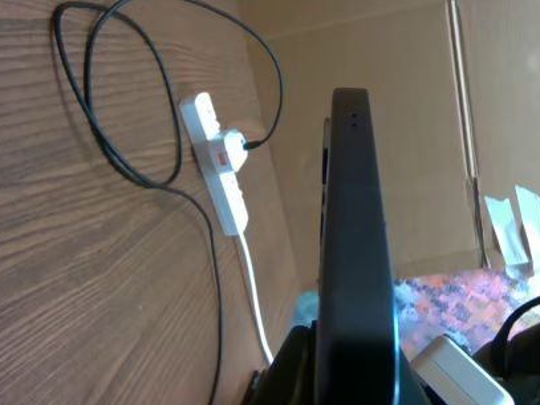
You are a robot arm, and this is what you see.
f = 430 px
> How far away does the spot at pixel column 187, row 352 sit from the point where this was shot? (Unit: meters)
The depth is 0.493 meters.
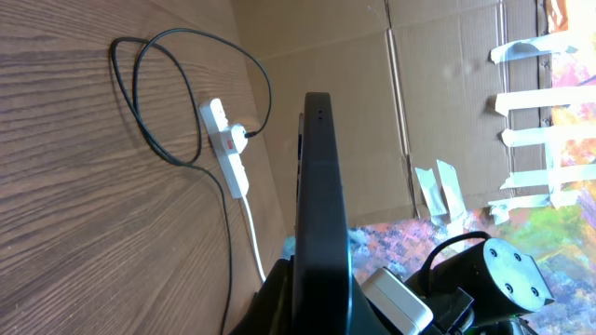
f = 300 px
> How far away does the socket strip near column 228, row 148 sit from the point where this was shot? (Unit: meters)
The depth is 0.576 meters.
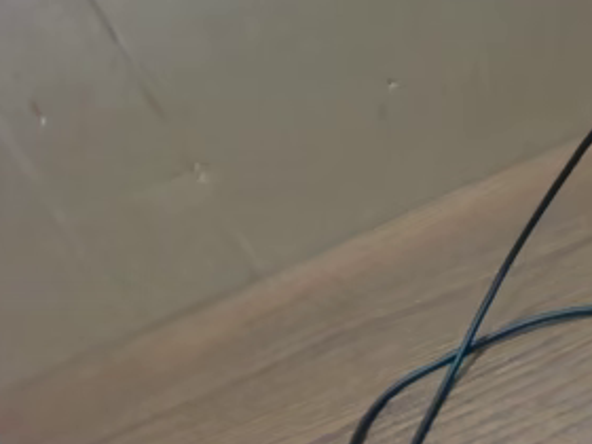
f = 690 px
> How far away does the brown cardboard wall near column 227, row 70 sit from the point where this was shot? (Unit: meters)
The depth is 0.603 meters.
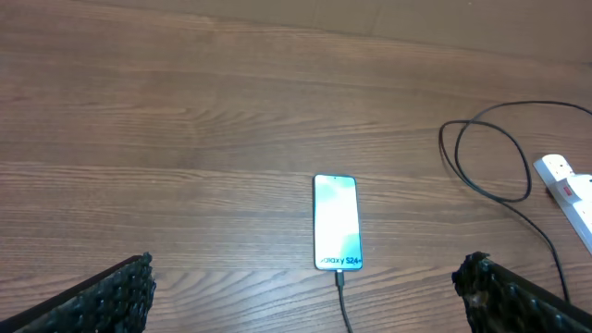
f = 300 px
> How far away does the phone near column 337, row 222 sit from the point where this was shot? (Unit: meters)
The depth is 0.492 meters.
